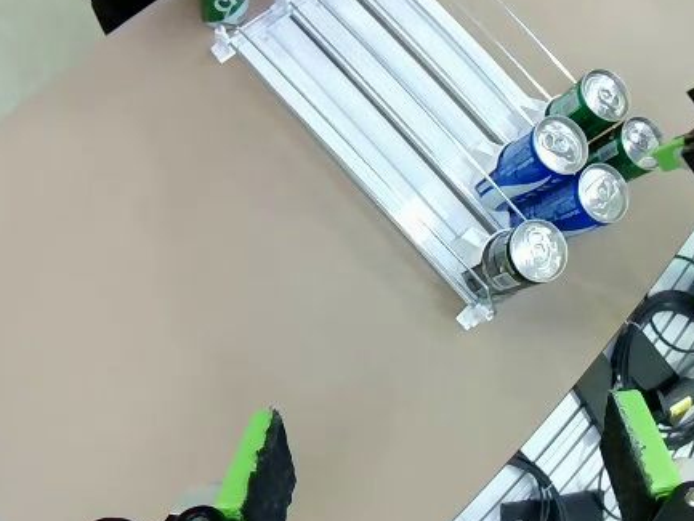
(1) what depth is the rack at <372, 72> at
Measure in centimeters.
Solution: 57.6 centimeters.
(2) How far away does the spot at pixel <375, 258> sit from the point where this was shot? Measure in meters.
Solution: 0.553 meters.
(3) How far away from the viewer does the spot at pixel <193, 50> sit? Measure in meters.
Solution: 0.555 meters.
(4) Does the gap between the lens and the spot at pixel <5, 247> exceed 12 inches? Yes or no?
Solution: Yes.
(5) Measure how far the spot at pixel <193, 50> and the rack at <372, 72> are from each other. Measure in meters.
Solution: 0.187 meters.
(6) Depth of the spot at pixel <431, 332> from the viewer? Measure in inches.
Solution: 21.7 inches.
